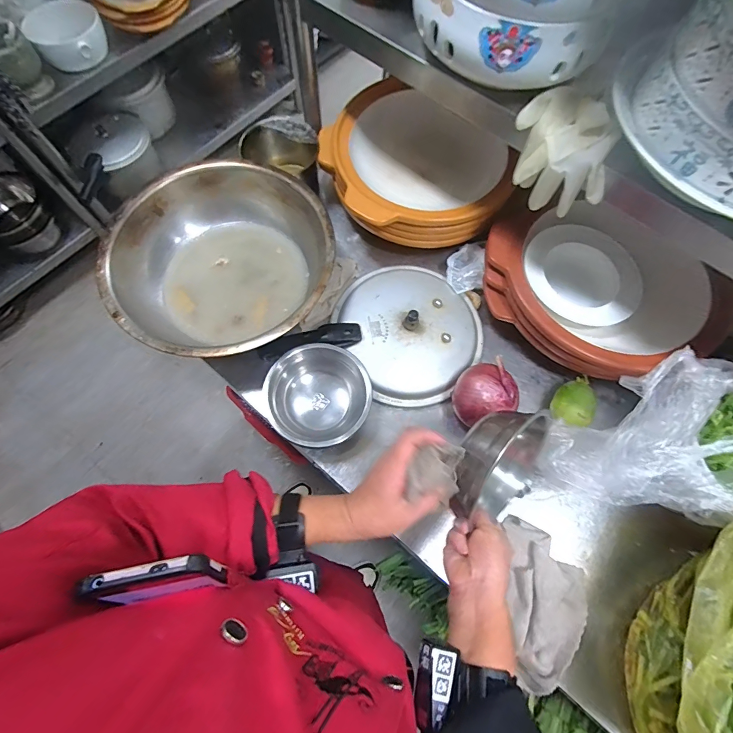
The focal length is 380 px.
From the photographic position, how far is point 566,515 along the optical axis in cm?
65.1

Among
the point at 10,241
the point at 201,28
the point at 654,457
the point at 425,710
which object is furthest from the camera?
the point at 201,28

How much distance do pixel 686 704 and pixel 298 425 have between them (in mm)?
573

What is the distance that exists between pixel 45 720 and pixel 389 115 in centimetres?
86.7

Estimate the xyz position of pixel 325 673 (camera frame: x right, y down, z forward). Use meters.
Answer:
(-0.029, 0.215, 0.266)

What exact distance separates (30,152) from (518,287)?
1627 millimetres

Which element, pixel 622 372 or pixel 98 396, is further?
pixel 98 396

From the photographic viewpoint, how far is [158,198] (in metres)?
0.703

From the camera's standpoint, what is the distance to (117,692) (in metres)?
0.189

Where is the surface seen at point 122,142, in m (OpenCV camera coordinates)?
(-0.939, -0.862, 1.457)

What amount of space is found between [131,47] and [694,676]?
6.818ft

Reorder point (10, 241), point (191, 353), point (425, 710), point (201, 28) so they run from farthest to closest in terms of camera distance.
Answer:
point (201, 28), point (10, 241), point (191, 353), point (425, 710)

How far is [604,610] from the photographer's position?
1.976ft

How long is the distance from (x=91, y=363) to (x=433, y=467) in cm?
167.3

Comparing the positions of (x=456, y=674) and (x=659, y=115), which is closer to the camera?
(x=456, y=674)

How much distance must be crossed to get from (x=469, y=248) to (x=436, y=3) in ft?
1.265

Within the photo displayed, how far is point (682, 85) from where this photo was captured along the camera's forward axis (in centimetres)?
39.2

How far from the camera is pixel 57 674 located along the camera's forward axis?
0.186 m

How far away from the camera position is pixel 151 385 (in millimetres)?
1520

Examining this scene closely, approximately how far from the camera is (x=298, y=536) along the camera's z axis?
0.384m

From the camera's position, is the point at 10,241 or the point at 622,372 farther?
the point at 10,241

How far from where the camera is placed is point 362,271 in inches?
30.72

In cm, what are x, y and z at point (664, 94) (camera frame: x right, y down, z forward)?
(32.2, -29.4, 40.9)
